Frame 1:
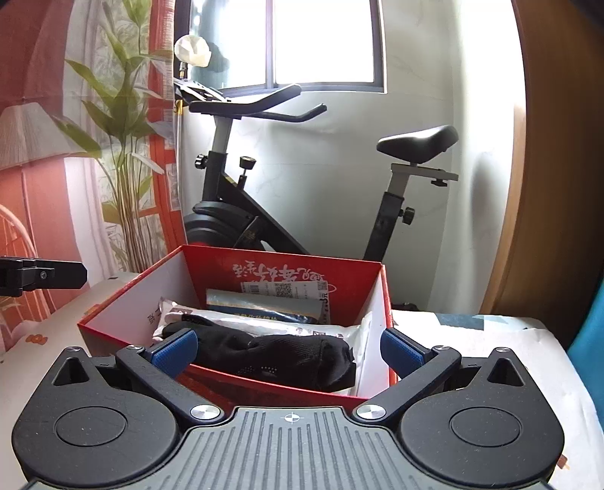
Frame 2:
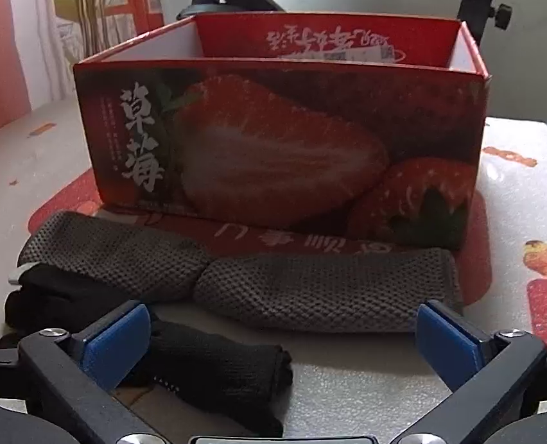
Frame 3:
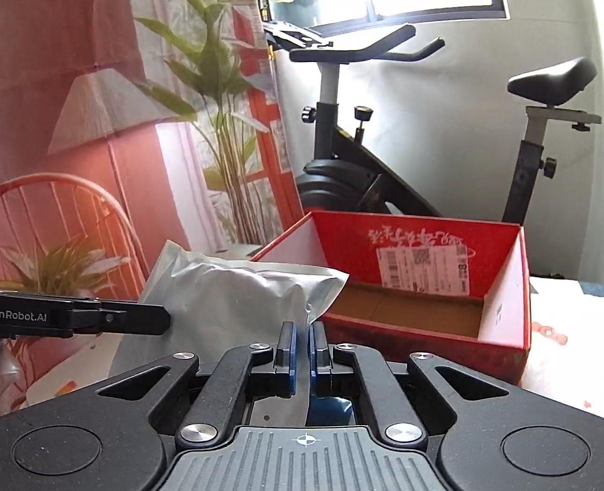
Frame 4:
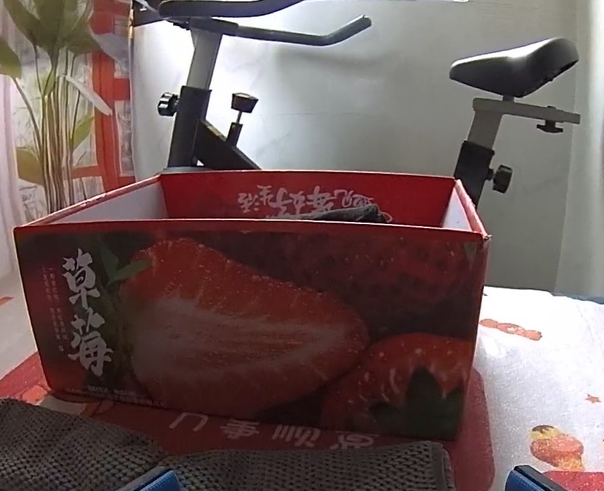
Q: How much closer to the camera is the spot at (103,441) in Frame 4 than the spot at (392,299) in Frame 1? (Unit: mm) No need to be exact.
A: 953 mm
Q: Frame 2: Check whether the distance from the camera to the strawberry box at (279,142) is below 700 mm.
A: yep
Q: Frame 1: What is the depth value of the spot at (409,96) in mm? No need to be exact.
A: about 849 mm
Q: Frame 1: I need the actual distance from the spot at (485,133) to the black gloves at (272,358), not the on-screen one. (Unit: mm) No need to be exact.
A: about 751 mm
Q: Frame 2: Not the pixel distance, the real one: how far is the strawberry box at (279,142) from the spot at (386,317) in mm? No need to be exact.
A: about 139 mm
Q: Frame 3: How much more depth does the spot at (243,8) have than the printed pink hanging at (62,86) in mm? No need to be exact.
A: about 297 mm
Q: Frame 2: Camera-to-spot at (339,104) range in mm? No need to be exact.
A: about 292 mm
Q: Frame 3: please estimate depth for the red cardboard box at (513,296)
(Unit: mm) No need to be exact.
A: about 301 mm
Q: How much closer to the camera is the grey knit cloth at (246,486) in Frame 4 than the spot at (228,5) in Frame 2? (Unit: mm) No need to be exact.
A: 781 mm
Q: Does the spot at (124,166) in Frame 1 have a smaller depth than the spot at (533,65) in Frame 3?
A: yep
